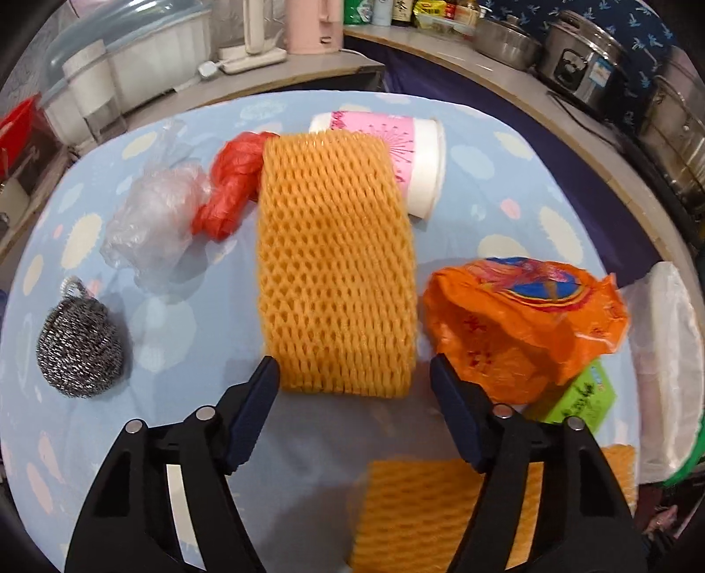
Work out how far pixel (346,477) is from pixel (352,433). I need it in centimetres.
2.3 cm
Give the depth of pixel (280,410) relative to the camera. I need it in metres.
0.116 m
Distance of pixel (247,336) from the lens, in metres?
0.131 m
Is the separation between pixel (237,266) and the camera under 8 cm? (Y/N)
N
